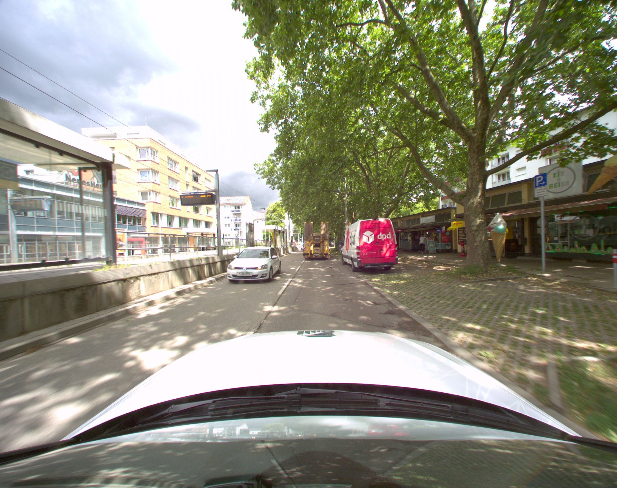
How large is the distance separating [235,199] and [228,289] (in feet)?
235

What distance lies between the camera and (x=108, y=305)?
16.9 ft

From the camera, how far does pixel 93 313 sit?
15.6ft

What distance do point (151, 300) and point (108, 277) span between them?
1.13m

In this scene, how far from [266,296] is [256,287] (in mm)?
1574

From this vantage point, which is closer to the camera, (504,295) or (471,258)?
(504,295)

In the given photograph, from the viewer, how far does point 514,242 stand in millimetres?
12250

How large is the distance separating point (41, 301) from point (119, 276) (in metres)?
1.60

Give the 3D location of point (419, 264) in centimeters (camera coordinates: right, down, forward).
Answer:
(627, 126, 1354)

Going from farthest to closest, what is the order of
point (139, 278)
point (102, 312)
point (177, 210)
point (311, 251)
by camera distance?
point (177, 210), point (311, 251), point (139, 278), point (102, 312)

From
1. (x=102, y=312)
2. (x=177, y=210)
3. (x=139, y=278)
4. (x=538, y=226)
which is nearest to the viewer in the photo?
(x=102, y=312)

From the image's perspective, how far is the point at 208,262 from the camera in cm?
994

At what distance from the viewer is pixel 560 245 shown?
1024 cm

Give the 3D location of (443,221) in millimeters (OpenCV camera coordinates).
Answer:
(12036, -1954, 21210)

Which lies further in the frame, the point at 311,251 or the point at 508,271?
the point at 311,251

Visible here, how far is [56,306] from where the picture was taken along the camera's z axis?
413 cm

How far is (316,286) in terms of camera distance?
8170 millimetres

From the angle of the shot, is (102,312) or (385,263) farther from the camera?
(385,263)

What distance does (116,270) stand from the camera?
17.7 feet

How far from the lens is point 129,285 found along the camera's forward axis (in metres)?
5.76

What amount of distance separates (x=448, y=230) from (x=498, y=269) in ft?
41.9

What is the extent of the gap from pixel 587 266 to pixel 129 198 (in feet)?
132

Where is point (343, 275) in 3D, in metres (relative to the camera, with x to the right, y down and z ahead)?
(1.48, 1.55, 11.06)
